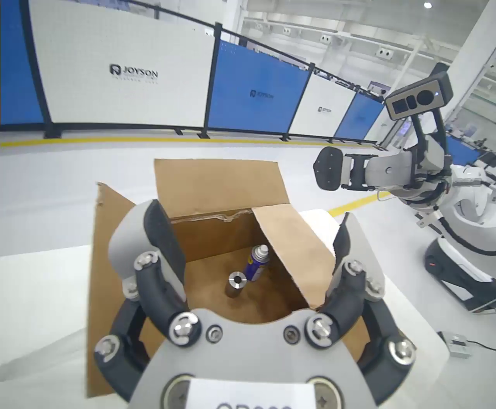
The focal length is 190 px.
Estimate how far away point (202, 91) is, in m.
2.065
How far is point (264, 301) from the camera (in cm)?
42.8
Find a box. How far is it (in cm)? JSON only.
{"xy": [223, 208], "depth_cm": 38.7}
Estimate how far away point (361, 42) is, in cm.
459.7
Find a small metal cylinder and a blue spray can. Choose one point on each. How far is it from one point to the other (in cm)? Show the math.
Small metal cylinder: at (236, 281), depth ≈ 39.4 cm
Blue spray can: at (259, 257), depth ≈ 39.8 cm
Gap in the image plane ≈ 7.0 cm
Depth gap = 39.8 - 39.4 = 0.4 cm
Straight-line distance = sqrt(gap in the image plane^2 + depth gap^2) = sqrt(7.0^2 + 0.4^2) = 7.0 cm
